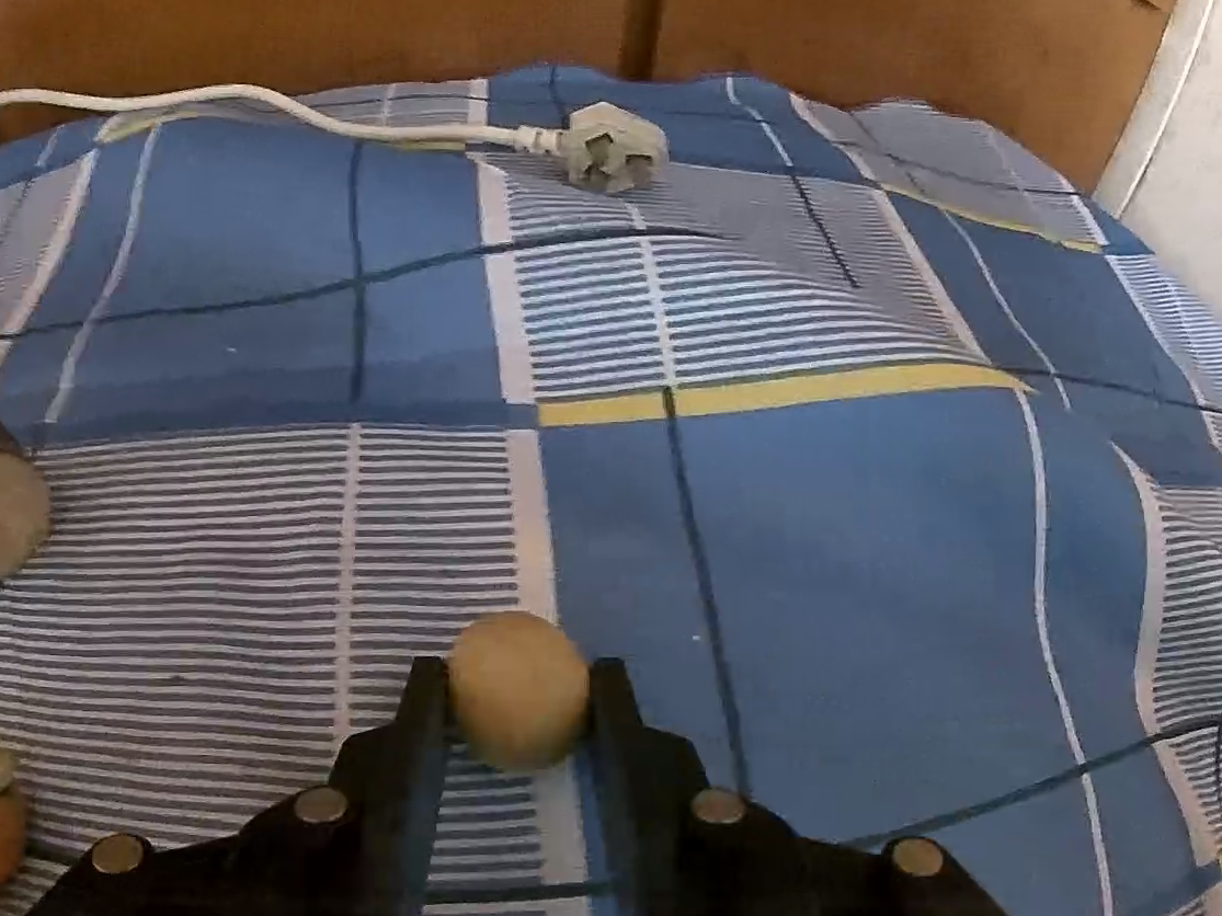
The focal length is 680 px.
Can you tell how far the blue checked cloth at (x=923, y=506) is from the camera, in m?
0.144 m.
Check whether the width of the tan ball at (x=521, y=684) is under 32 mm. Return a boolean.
True
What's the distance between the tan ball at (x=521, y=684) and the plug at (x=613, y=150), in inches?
7.4 in.
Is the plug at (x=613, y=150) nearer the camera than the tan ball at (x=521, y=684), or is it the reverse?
The tan ball.
